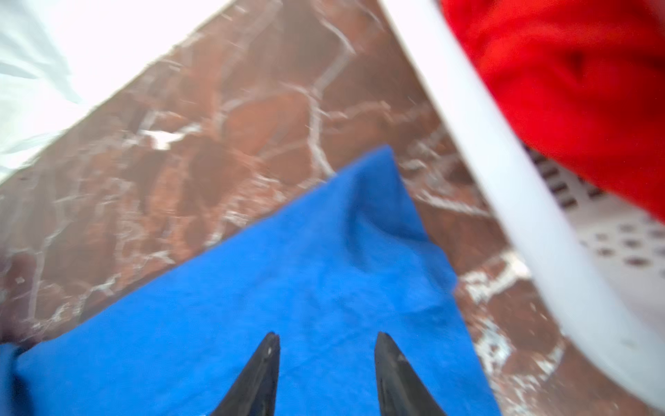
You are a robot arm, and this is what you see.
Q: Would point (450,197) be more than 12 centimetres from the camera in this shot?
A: yes
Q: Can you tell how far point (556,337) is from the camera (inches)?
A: Somewhere near 5.4 inches.
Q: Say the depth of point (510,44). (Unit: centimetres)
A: Roughly 13.2 centimetres from the viewpoint.
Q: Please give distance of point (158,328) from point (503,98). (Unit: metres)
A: approx 0.325 metres
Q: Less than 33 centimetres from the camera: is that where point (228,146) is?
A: yes
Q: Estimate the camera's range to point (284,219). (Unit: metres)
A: Point (284,219) sits about 0.198 metres away.
